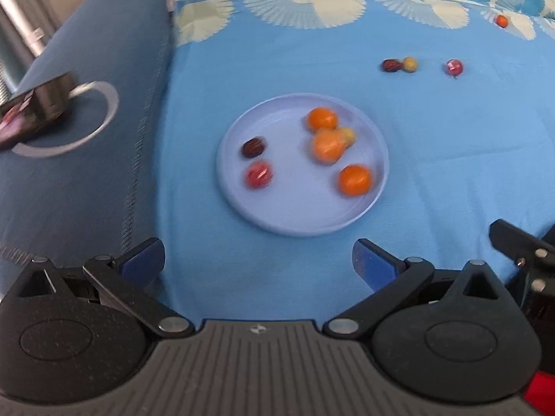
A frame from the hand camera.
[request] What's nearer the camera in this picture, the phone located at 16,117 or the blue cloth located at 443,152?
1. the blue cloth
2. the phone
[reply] 2
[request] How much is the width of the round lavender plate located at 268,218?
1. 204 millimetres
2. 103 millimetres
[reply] 1
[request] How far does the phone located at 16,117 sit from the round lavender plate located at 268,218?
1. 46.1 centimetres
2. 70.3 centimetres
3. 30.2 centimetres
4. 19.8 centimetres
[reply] 3
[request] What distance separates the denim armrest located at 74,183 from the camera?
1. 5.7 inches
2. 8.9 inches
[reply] 2
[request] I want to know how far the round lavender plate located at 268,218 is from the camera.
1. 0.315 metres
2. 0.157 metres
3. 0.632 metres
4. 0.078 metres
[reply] 1
